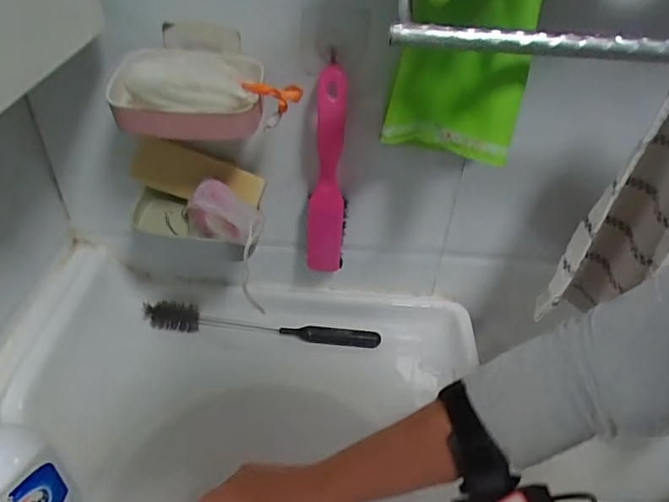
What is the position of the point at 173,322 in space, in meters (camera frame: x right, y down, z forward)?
(-0.200, 0.089, 0.632)

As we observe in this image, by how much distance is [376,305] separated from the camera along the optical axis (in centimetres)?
65.1

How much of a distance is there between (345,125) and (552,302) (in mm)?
266

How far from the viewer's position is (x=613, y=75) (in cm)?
40.7

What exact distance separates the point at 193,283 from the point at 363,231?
8.89 inches

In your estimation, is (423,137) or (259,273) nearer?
(423,137)

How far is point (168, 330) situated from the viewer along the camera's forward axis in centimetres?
63.0

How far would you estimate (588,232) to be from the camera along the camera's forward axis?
466 millimetres

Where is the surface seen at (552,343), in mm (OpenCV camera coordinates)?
(153, 65, 359)

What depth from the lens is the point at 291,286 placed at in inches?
25.58

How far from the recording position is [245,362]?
0.61 m

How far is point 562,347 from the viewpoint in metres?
0.35

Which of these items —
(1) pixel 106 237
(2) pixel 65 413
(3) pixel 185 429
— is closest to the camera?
(2) pixel 65 413

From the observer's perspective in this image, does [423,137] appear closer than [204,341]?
Yes

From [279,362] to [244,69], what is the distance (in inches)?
13.32

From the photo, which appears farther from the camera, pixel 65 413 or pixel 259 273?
pixel 259 273

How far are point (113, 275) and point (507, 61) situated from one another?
49.6 centimetres

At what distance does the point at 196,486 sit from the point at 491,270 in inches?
16.59

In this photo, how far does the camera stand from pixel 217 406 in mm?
580

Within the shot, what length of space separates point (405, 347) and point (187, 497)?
11.59 inches

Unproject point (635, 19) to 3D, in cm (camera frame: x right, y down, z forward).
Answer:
(27.8, -21.4, 47.0)

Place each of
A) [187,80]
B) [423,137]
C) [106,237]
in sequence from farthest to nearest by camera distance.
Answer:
[106,237] > [423,137] > [187,80]

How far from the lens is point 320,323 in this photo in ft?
2.09
